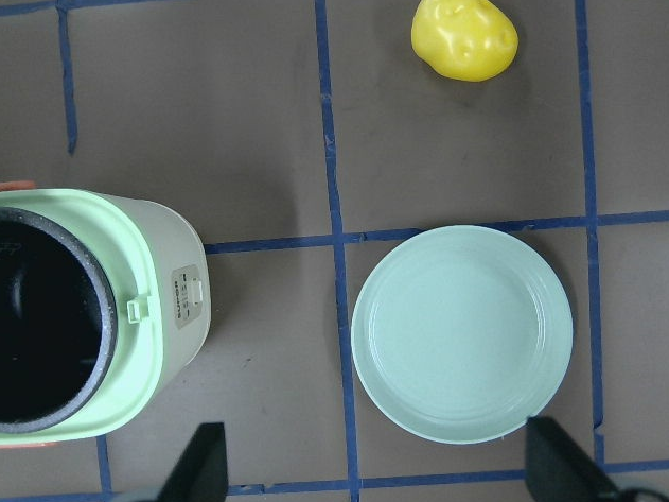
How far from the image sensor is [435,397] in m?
0.472

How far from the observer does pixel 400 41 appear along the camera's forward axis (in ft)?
1.509

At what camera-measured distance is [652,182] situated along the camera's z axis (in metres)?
0.461

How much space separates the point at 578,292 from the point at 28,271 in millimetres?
490

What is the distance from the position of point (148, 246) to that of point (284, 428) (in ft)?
0.833

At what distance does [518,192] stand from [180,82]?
1.105 ft

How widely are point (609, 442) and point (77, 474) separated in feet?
1.726

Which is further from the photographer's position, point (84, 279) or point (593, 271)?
point (593, 271)

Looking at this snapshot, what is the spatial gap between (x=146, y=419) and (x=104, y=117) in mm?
298

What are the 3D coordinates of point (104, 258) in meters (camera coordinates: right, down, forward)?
(-0.146, 0.005, 0.313)

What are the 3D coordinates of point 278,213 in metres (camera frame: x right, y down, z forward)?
(-0.054, -0.036, 0.473)

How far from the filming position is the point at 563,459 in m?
0.122

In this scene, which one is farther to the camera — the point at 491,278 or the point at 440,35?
the point at 491,278

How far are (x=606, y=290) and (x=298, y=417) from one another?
1.053 feet

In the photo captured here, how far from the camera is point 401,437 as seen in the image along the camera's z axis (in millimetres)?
483

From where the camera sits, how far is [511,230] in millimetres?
468

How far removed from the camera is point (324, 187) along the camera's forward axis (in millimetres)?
471

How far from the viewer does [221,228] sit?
0.476 m

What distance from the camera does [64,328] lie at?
0.423 metres

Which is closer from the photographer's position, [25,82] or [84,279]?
[84,279]

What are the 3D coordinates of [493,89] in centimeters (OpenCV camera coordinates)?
(14.8, -15.1, 46.0)
